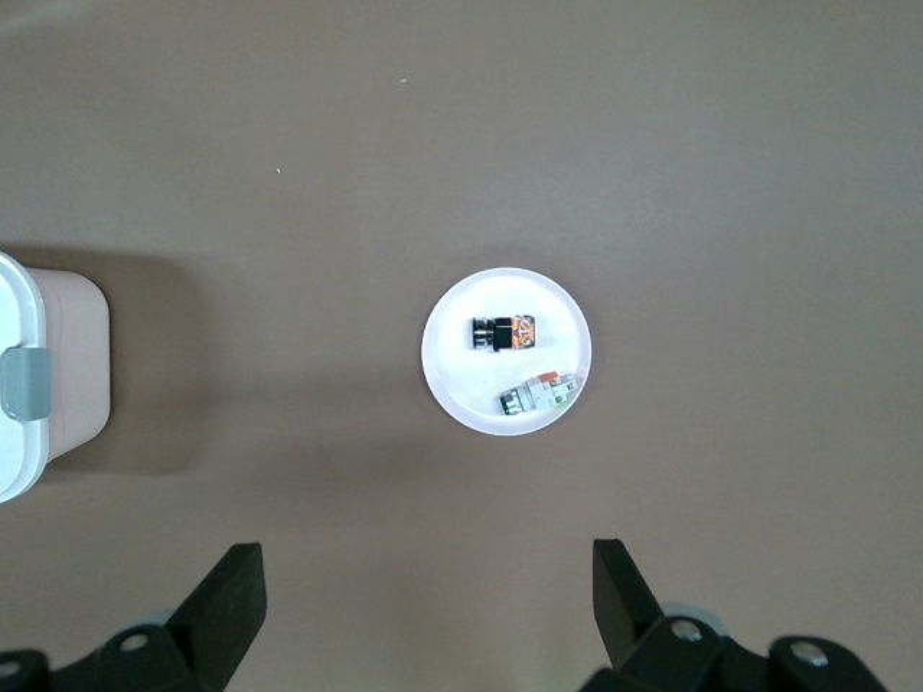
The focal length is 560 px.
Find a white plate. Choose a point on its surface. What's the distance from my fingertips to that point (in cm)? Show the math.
Where the fingertips would meet: at (428, 551), depth ≈ 16.4 cm
White plate: at (466, 378), depth ≈ 62.9 cm
Forward = object depth - fingertip depth = 62.9 - 16.4 = 46.5 cm
Right of the fingertips ≈ 1.3 cm
Down from the fingertips ≈ -2.6 cm
Straight-line distance = √(forward² + right² + down²) = √(46.5² + 1.3² + (-2.6)²) = 46.6 cm
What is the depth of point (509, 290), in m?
0.62
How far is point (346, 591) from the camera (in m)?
0.67
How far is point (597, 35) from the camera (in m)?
0.59
